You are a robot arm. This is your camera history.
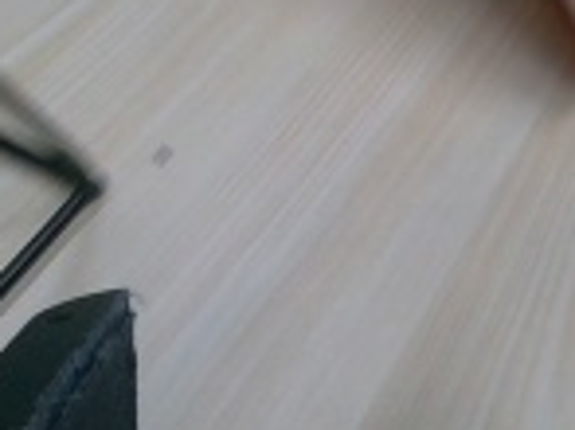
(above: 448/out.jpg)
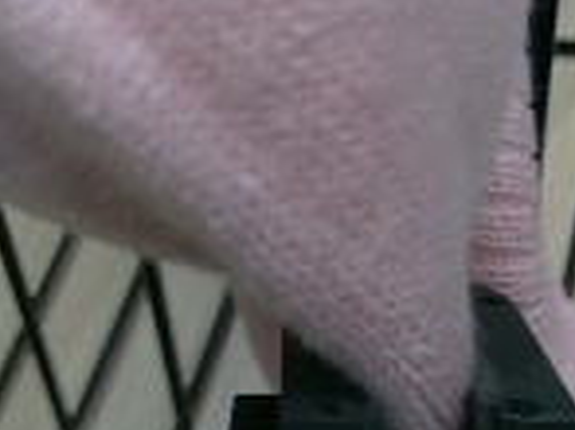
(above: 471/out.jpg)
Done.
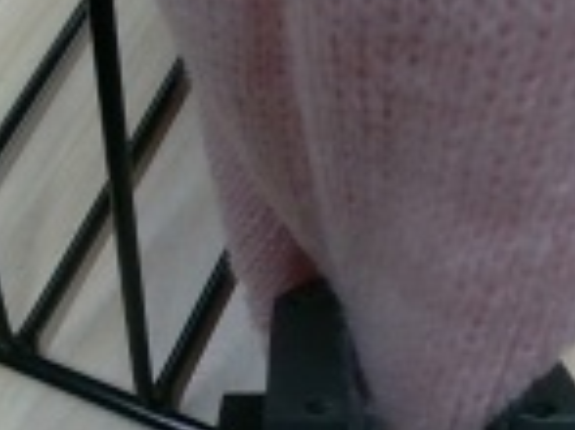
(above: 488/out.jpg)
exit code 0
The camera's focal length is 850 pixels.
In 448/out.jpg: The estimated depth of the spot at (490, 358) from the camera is 18 centimeters.
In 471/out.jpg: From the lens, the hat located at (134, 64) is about 7 centimeters away.
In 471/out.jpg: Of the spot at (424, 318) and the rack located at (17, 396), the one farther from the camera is the rack located at (17, 396).
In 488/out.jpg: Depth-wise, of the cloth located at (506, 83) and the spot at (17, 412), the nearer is the cloth located at (506, 83).
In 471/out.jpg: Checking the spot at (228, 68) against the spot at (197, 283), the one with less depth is the spot at (228, 68).
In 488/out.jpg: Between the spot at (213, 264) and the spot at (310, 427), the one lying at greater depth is the spot at (213, 264).
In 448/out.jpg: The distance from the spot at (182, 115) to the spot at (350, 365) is 8 centimeters.
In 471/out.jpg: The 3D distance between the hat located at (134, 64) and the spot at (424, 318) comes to 4 centimeters.
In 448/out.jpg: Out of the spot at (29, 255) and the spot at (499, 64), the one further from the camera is the spot at (499, 64).
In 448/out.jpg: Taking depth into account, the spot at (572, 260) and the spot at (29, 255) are 12 centimeters apart.
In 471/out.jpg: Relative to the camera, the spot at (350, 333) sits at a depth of 8 centimeters.
